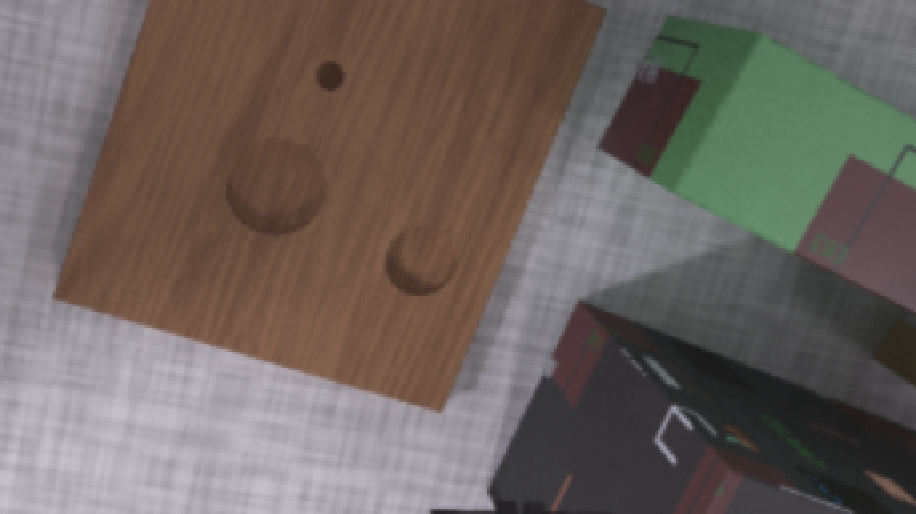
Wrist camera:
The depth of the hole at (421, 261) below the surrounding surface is 0.4 cm.
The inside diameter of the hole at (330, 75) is 0.8 cm.
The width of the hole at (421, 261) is 2.2 cm.
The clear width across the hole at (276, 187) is 2.9 cm.
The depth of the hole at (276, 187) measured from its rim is 0.4 cm.
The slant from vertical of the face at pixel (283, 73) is 90 degrees.
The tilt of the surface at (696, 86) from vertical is 0 degrees.
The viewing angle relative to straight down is 20 degrees.
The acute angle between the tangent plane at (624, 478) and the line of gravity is 0 degrees.
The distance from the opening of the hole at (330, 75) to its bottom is 0.5 cm.
